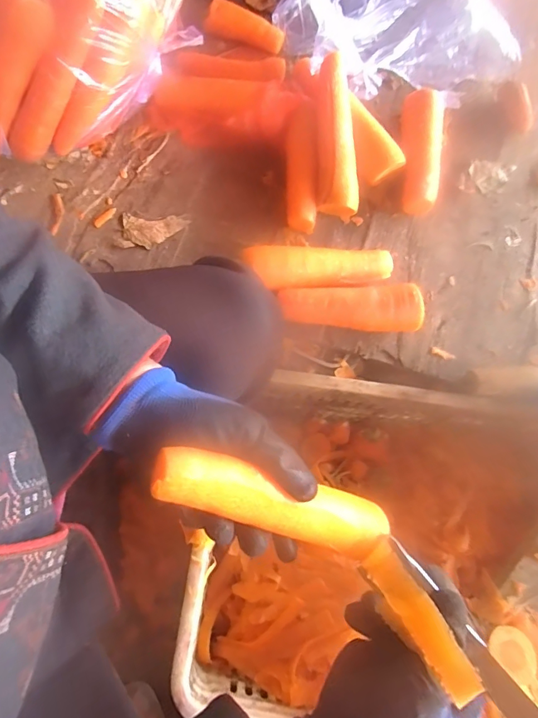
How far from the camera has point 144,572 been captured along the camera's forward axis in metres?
0.69

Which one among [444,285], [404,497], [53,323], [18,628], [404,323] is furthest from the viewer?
[404,497]

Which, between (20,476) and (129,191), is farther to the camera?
(129,191)

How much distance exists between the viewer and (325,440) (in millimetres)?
652

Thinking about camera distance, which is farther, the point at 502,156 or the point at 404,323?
the point at 502,156

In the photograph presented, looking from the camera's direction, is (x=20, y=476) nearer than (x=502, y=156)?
Yes

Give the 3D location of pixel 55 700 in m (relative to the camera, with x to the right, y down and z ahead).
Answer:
(-0.167, 0.266, 0.340)

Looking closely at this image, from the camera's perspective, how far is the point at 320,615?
48.5 cm

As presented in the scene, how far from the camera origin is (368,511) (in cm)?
34.4

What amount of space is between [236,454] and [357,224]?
15.55 inches

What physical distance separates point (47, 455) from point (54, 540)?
115 mm

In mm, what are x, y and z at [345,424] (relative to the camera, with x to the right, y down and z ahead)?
(113, 95, 650)

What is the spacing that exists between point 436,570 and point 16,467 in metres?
0.30

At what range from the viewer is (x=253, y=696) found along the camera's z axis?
467 mm

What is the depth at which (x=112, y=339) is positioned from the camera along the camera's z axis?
0.924 feet

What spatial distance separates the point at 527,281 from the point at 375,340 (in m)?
0.22

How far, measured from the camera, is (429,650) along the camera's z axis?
0.946 ft

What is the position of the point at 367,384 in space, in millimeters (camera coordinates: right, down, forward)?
(116, 29, 515)

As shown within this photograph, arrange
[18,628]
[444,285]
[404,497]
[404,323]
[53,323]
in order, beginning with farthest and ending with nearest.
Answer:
[404,497]
[444,285]
[404,323]
[53,323]
[18,628]

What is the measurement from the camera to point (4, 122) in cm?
47.3

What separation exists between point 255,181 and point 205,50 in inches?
9.55

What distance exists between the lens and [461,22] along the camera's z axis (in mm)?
528

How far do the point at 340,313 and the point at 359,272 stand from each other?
0.06 m
